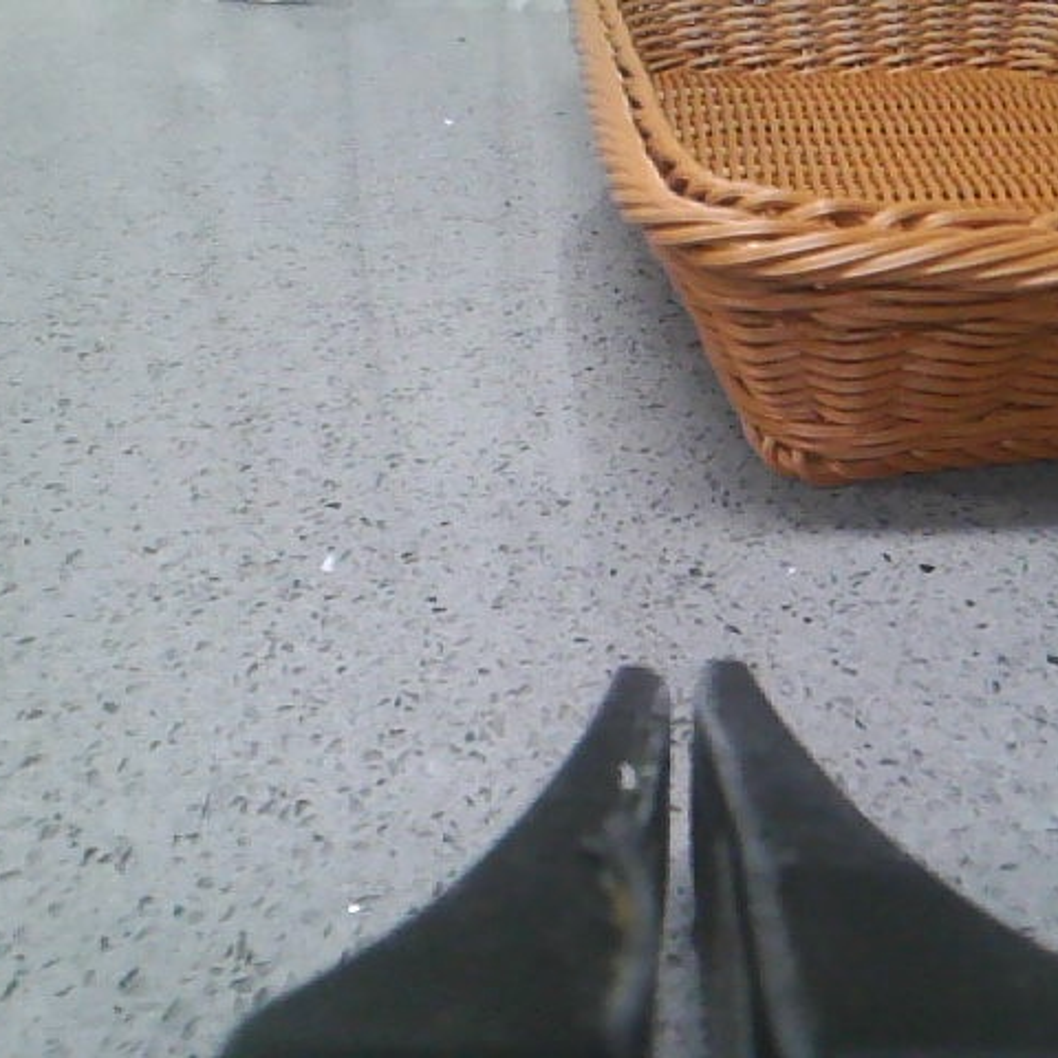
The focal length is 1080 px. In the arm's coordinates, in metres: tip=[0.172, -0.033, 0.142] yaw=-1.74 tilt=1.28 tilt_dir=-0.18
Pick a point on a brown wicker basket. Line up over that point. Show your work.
Brown wicker basket: pixel (1008, 331)
Where the gripper would land: (650, 983)
Offset right in the picture ≈ 0.057 m
Offset up in the picture ≈ 0.095 m
Picture right, in the arm's axes = (cos(yaw), sin(yaw)) = (cos(-1.74), sin(-1.74)) = (-0.168, -0.986)
Picture up, in the arm's axes = (-sin(yaw), cos(yaw)) = (0.986, -0.168)
Move = offset right × picture right + offset up × picture up = 0.057 × (-0.168, -0.986) + 0.095 × (0.986, -0.168) = (0.084, -0.072) m
New position = tip + move = (0.172, -0.033) + (0.084, -0.072) = (0.256, -0.105) m
Distance to move = √(0.084² + (-0.072)²) = 0.111 m
Already lined up (within 0.02 m)? 0.111 ≥ 0.02, so no
